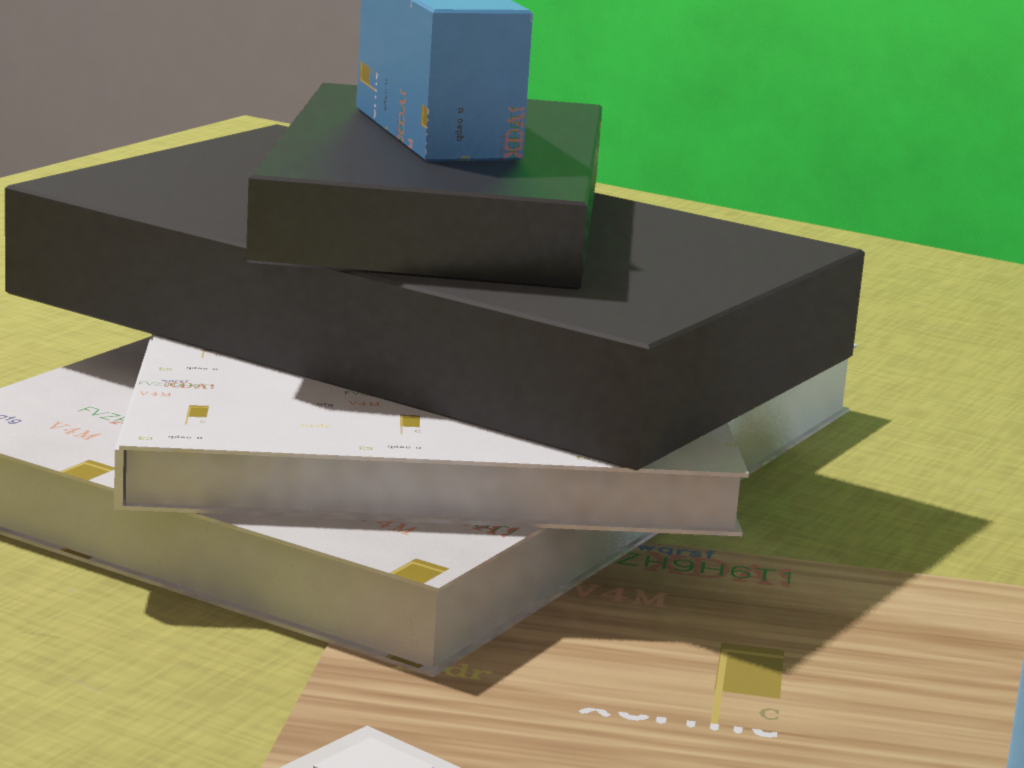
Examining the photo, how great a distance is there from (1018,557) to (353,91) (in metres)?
0.227

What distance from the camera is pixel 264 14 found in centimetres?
375.6

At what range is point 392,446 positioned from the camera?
0.533m

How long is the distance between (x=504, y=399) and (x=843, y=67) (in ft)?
1.853

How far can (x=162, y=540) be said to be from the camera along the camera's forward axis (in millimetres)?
538

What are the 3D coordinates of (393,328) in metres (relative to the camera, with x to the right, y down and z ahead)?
(-0.029, -0.013, 0.556)

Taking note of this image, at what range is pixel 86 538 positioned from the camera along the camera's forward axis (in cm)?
55.0

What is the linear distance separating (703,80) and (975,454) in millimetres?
465

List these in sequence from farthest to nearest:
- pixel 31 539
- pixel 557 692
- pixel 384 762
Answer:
pixel 31 539 → pixel 557 692 → pixel 384 762

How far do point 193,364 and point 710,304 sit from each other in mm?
132

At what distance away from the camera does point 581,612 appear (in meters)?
0.542

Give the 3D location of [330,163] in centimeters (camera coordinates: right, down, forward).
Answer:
(-4.5, -5.5, 56.9)

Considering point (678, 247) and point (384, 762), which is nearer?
point (384, 762)

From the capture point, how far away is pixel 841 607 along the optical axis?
1.820 feet

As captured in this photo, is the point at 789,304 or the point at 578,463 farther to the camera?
the point at 789,304

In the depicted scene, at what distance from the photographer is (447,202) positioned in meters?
0.551

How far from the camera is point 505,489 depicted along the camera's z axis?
1.745ft

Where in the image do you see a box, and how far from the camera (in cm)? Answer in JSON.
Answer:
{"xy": [447, 75], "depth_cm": 57.2}
